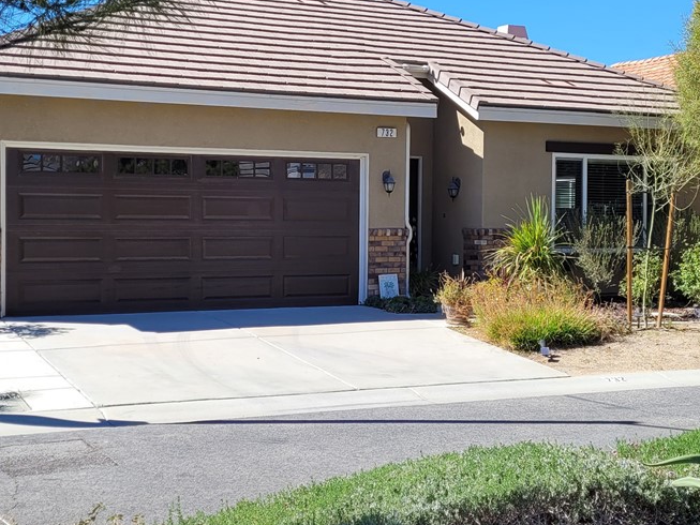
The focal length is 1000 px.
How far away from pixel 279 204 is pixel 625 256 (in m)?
6.14

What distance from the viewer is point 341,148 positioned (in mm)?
16133

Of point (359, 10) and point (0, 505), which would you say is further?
point (359, 10)

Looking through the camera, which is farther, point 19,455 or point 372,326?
point 372,326

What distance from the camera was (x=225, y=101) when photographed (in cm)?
1507

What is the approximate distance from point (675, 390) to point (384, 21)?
11515 millimetres

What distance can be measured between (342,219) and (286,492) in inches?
411

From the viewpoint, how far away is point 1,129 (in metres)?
14.2

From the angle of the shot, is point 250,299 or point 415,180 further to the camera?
point 415,180

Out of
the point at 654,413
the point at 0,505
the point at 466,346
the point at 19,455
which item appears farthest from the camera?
the point at 466,346

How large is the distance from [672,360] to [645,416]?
11.0ft

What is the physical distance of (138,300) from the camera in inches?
596

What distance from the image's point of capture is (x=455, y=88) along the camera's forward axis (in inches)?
661

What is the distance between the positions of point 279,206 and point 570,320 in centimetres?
518

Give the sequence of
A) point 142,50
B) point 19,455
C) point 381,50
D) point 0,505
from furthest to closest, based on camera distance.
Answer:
point 381,50 → point 142,50 → point 19,455 → point 0,505

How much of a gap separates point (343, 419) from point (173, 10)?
5.00 metres

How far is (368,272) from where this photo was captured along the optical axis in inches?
648

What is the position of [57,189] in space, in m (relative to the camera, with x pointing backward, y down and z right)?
(-14.58, -1.06, -4.20)

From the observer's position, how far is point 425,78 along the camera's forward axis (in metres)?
18.1

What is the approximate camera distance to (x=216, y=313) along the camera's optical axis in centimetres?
1520

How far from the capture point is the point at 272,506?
18.0ft

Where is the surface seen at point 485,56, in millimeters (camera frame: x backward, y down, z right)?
(-19011, -3948, 2584)

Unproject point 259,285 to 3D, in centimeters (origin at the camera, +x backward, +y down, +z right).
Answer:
(-1588, 36, -141)
